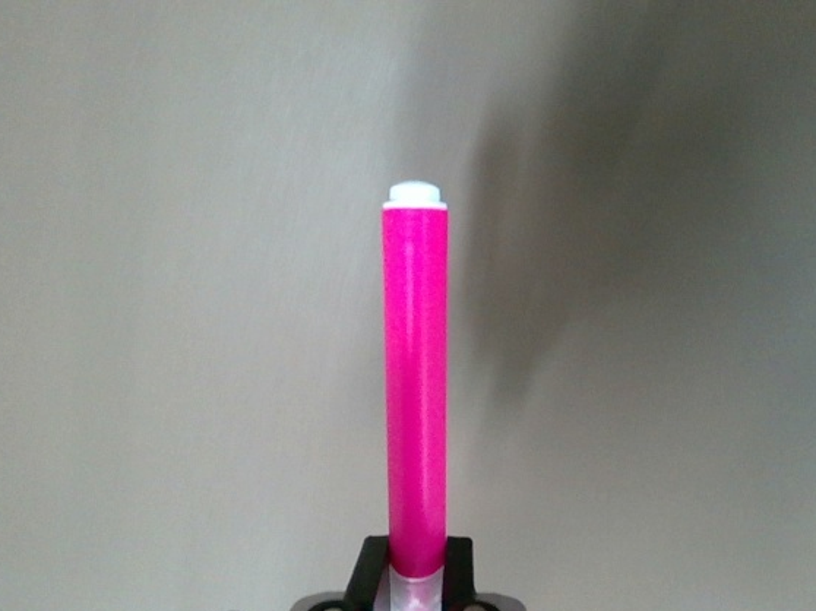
Q1. How much is the width of the pink marker, in centimeters? Just the number.
A1. 1.4

Q2. Please estimate the real-world length of the pink marker, taking its longest visible dimension. Report lengths in centimeters. Just the number.
A2. 9.7

Q3. Let me know the depth of the pink marker. Report lengths in centimeters. Just the number.
A3. 11.8

